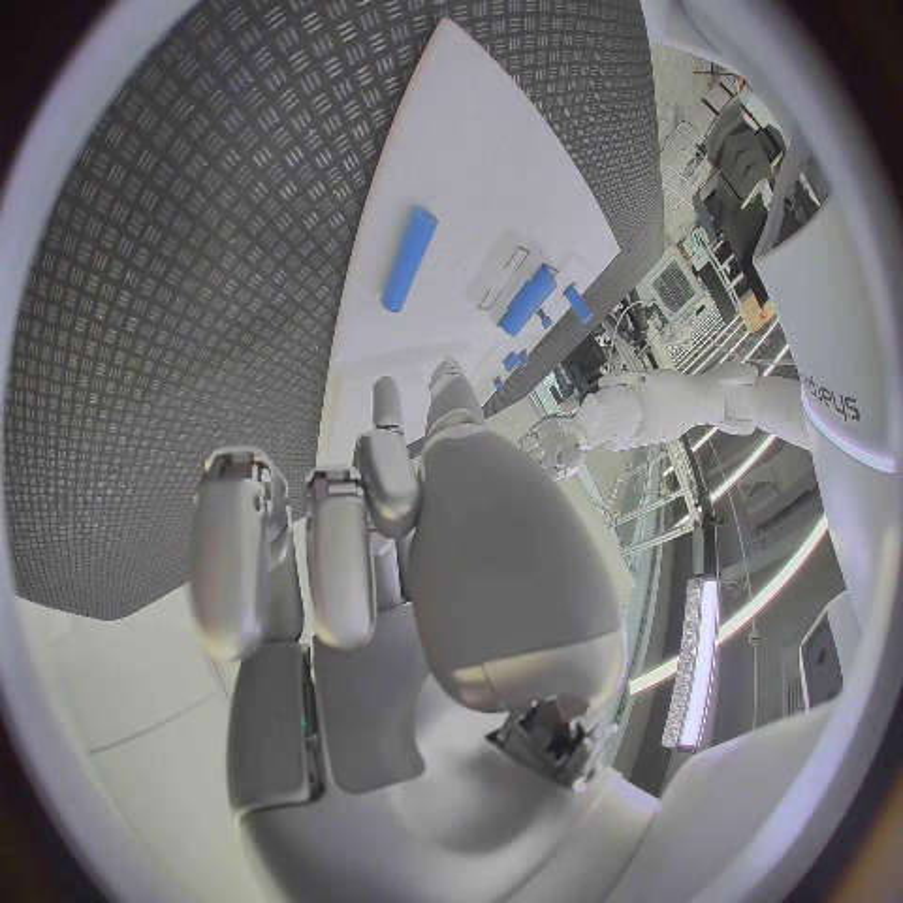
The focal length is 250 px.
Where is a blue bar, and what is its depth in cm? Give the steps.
Location: (409, 258)
Edge pixels: (390, 311), (426, 210)
Apparent size = √((426 - 390)² + (311 - 210)²) = 107 px
Real size ≈ 4.8 cm
Depth = focal length × real size / apparent size = 250 × 4.8 / 107 = 11.2 cm
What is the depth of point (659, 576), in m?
1.75
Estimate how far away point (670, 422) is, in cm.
34.5
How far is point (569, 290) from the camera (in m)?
0.27
